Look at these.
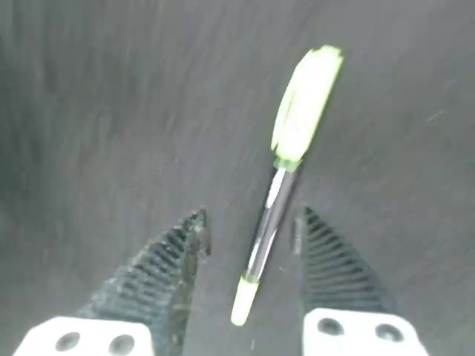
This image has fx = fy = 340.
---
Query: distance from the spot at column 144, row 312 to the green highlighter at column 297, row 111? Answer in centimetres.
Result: 10.3 cm
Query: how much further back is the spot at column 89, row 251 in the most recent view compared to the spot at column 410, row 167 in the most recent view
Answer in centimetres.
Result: 2.7 cm
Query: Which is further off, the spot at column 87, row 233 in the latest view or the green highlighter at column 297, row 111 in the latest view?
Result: the spot at column 87, row 233 in the latest view
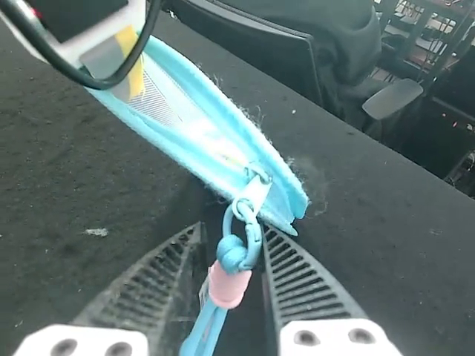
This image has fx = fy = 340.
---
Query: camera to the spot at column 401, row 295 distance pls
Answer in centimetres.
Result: 27.3 cm
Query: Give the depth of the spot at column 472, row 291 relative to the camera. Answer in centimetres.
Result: 28.8 cm
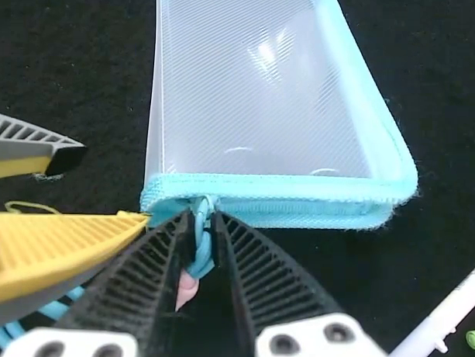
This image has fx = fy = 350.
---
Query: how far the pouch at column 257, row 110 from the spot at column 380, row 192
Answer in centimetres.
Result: 9.8 cm
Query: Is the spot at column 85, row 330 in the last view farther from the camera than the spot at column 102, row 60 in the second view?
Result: no
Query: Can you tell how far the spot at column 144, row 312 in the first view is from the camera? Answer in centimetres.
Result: 8.5 cm
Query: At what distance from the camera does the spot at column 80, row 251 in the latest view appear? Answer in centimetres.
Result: 10.2 cm
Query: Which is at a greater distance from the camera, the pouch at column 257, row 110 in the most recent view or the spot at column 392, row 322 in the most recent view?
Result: the pouch at column 257, row 110 in the most recent view
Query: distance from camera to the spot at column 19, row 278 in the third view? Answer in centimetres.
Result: 8.4 cm
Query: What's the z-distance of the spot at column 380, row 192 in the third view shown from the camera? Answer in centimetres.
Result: 16.9 cm
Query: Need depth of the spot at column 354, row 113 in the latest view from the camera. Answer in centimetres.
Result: 22.7 cm
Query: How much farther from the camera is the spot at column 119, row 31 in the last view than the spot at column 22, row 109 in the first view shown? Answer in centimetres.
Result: 9.8 cm
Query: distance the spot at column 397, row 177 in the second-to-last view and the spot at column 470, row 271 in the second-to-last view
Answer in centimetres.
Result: 11.6 cm
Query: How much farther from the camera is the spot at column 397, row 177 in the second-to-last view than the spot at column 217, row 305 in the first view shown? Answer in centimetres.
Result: 17.2 cm
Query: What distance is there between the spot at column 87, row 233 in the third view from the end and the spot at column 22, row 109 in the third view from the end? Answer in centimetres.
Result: 7.0 cm
